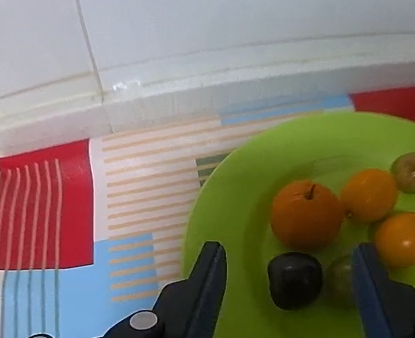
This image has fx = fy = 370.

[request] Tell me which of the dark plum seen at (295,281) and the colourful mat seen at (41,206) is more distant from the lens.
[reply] the colourful mat
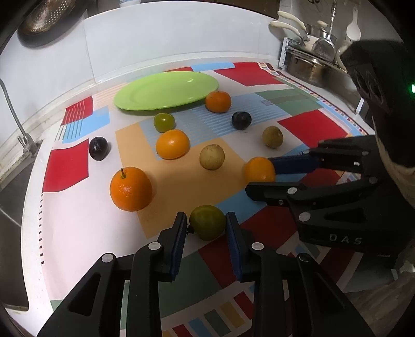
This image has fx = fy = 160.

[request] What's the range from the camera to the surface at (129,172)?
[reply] about 12.3 cm
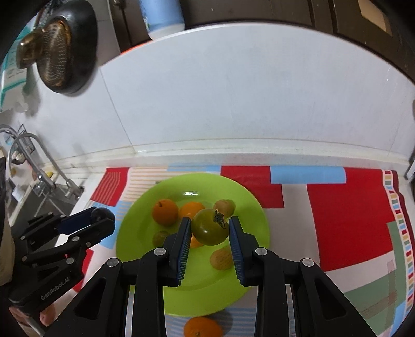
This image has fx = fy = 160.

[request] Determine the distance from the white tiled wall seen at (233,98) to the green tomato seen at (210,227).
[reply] about 18.3 cm
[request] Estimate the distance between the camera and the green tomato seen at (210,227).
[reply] about 10.4 cm
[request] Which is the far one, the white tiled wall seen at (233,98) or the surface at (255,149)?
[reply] the surface at (255,149)
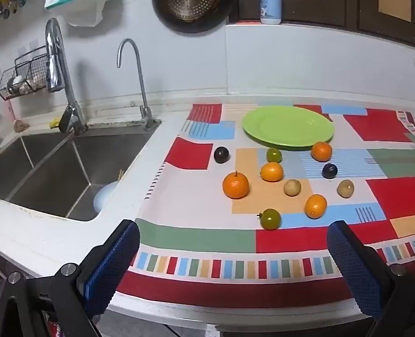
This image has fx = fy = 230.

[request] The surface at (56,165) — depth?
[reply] about 59.2 cm
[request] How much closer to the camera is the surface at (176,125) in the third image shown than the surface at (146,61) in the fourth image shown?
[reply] 34.3 cm
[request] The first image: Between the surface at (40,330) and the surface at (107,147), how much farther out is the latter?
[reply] about 7.5 cm
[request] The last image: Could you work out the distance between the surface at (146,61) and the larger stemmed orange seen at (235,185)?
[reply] about 49.3 cm
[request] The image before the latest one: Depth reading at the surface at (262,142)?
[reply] about 25.1 cm
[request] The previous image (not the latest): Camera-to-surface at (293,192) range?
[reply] about 23.5 cm
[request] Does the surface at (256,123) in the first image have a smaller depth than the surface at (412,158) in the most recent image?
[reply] yes
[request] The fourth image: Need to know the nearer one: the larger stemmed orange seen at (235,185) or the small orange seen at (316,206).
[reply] the small orange
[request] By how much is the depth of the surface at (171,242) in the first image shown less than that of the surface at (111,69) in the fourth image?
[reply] 40.4 cm
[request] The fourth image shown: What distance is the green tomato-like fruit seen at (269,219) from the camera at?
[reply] about 27.5 cm
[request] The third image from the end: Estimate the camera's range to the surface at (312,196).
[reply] about 8.1 cm
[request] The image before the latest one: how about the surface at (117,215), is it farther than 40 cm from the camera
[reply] no
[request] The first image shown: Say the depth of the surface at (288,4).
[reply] about 23.4 cm
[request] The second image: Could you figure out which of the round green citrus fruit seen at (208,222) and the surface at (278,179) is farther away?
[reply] the surface at (278,179)
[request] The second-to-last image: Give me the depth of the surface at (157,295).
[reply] about 4.5 cm
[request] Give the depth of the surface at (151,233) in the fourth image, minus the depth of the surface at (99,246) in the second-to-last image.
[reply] 7.9 cm
